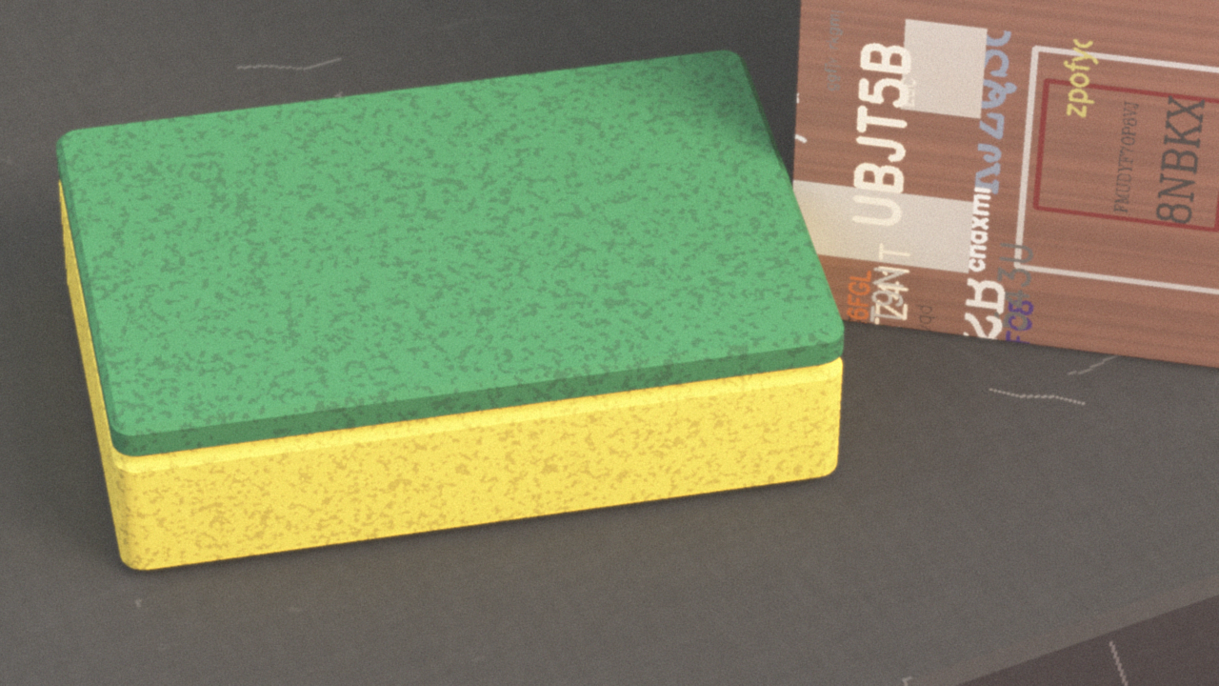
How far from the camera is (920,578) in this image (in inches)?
27.28

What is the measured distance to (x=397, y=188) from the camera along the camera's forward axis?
712mm

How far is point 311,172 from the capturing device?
71.4cm

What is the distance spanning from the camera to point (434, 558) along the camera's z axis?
2.280 feet

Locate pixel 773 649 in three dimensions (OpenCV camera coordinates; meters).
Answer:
(0.023, 0.043, 0.682)

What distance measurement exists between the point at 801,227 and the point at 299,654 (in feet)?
0.317

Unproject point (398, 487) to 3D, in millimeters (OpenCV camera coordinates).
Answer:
(-30, 20, 690)

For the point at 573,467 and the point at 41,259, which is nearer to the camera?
the point at 573,467

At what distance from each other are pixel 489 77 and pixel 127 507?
12.6 cm

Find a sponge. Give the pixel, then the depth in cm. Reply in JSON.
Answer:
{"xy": [445, 308], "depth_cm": 69.2}

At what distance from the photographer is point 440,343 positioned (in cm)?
68.6

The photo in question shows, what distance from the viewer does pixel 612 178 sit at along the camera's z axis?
2.342 feet

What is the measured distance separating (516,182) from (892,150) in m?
0.055

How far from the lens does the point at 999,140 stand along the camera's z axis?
0.705 meters

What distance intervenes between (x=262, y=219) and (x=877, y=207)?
0.091 metres

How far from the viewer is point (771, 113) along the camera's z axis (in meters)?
0.772
